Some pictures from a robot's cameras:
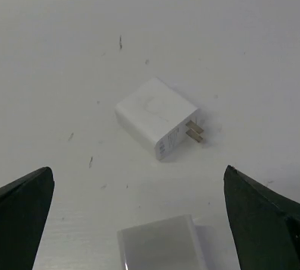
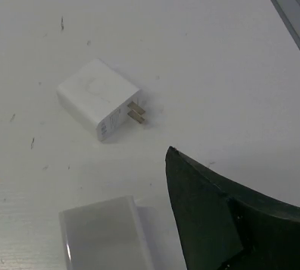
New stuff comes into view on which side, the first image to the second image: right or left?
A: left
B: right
B
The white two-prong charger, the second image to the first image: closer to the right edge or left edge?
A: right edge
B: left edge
A
